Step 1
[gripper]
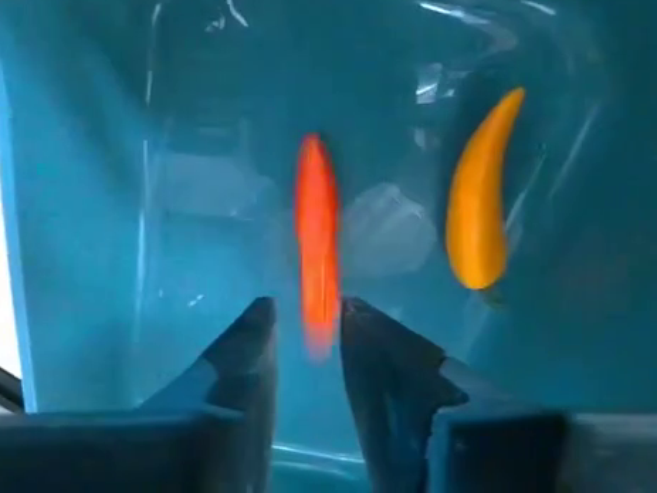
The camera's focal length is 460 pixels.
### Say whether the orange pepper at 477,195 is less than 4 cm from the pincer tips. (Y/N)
N

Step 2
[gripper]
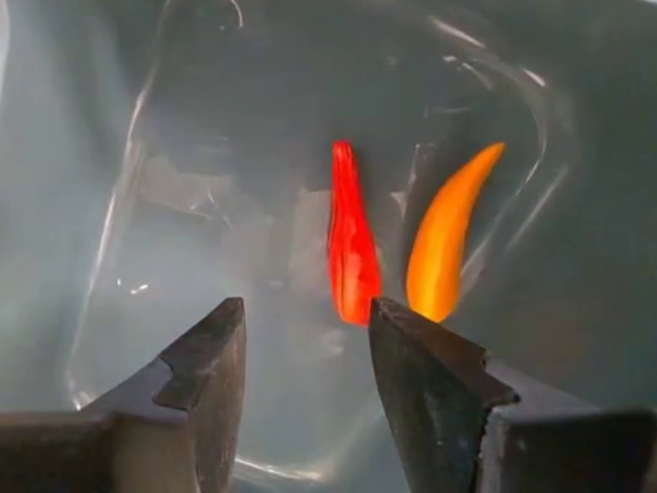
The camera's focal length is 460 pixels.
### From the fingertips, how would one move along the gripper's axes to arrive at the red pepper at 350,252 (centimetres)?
right 1.2 cm; up 0.7 cm; forward 2.4 cm

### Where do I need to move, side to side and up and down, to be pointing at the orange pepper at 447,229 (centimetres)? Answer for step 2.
right 3.9 cm; up 1.3 cm

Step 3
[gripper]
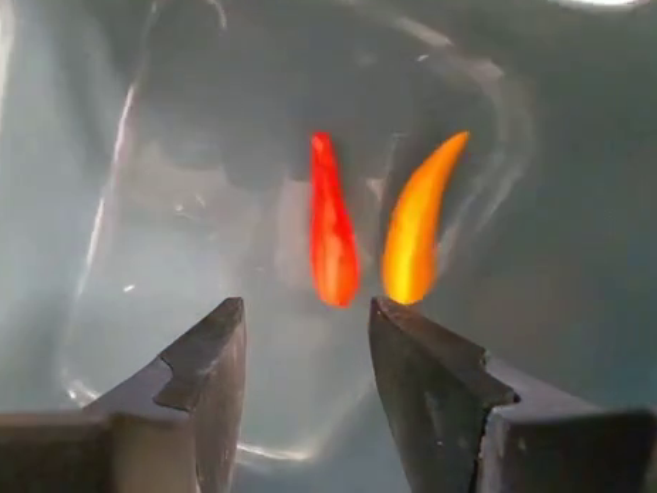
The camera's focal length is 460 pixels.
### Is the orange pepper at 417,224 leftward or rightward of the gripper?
right

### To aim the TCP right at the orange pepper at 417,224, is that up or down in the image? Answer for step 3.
up

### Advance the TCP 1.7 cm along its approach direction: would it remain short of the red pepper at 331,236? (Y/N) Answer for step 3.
Y

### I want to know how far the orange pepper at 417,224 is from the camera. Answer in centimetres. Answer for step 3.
13.8 cm

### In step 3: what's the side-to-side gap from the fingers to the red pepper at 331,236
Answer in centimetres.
right 0.8 cm

